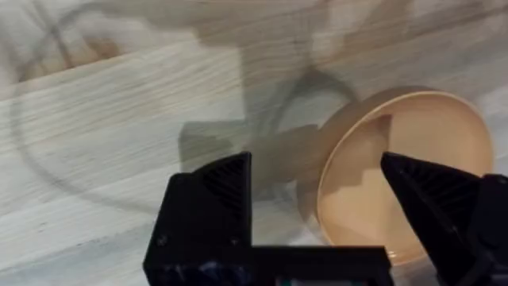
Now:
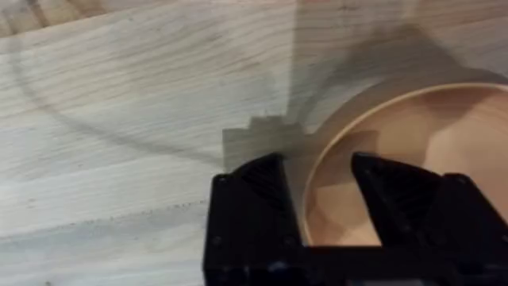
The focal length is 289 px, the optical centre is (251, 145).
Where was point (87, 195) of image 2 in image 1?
[95, 213]
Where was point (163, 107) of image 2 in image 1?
[165, 125]
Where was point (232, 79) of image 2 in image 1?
[219, 99]
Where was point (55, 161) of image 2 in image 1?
[68, 182]
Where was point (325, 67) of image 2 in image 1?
[287, 85]
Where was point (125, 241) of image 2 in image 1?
[128, 257]
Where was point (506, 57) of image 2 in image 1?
[409, 69]
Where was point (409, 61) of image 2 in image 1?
[346, 76]
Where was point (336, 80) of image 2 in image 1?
[296, 94]
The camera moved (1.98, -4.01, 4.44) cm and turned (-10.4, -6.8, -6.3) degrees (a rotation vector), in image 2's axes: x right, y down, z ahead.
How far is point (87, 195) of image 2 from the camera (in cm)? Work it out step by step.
Match in image 1: (95, 213)
Lens distortion: small
With the camera's turn undone = (95, 213) rotated by (10.4, 6.8, 6.3) degrees = (136, 143)
Shift in y = 143 - 195 = -52 px
Pixels from centre = 143 - 145 = -2 px
Depth = (focal length * move down - pixels from centre * move ahead) / shift = (289 * (-4.01) - (-2) * 4.44) / (-52) = (-1158.89 - (-8.88)) / (-52) = -1150.01 / (-52) = 22.1 cm
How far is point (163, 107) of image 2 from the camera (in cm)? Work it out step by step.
Match in image 1: (165, 125)
Lens distortion: small
With the camera's turn undone = (165, 125) rotated by (10.4, 6.8, 6.3) degrees = (205, 65)
Shift in x = 205 - 163 = 42 px
Pixels from centre = 205 - 251 = -46 px
Depth = (focal length * move right - pixels from centre * move ahead) / shift = (289 * 1.98 - (-46) * 4.44) / 42 = (572.22 - (-204.24)) / 42 = 776.46 / 42 = 18.5 cm
